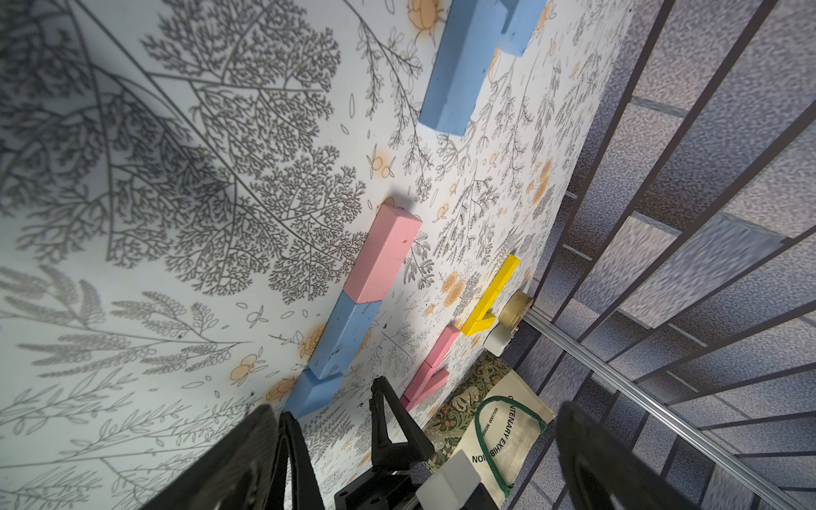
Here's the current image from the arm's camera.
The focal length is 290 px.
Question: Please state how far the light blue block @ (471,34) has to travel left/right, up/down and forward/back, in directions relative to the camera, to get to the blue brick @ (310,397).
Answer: Left 98 mm; down 190 mm; forward 60 mm

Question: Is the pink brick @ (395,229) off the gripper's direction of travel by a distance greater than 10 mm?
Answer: Yes

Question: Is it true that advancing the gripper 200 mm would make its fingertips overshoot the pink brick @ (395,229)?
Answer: Yes

